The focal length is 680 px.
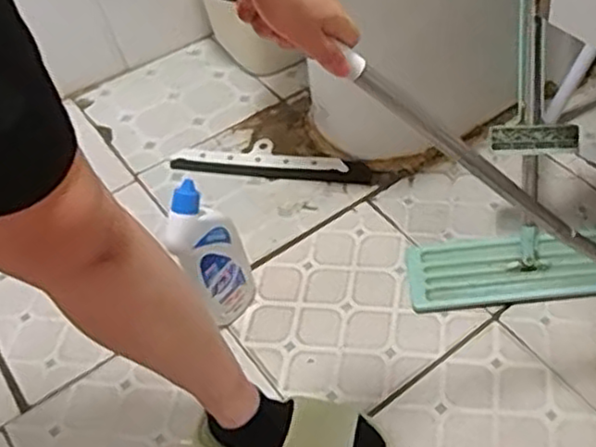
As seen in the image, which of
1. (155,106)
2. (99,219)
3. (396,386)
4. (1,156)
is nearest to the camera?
(1,156)

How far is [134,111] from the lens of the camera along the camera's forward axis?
129.7 cm

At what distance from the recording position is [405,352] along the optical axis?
90.0cm

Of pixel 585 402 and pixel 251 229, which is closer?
pixel 585 402

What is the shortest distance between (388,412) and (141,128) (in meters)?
0.705

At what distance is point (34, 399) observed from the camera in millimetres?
950

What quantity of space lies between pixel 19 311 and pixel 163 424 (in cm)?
30.0

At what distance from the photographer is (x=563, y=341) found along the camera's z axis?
0.867 meters

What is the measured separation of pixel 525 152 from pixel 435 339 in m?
0.280

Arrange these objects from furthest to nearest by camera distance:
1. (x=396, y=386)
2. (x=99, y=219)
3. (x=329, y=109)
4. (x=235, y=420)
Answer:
(x=329, y=109) > (x=396, y=386) > (x=235, y=420) > (x=99, y=219)

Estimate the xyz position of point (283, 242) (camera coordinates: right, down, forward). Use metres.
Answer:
(-0.019, 0.030, 1.055)

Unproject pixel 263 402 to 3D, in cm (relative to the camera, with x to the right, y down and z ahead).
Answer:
(-3.7, 20.4, 79.4)

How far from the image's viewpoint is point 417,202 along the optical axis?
1.063 m

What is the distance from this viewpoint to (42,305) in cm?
104.3

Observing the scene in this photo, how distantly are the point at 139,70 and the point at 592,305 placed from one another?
37.06 inches

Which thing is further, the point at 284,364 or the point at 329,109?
the point at 329,109

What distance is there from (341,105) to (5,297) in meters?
0.573

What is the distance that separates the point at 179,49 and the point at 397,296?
748mm

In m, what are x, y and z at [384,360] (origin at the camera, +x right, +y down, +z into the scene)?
(0.116, 0.182, 0.896)

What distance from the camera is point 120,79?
4.394 ft

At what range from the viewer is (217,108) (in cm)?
129.4

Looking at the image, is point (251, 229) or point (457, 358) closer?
point (457, 358)

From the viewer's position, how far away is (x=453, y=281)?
940 millimetres
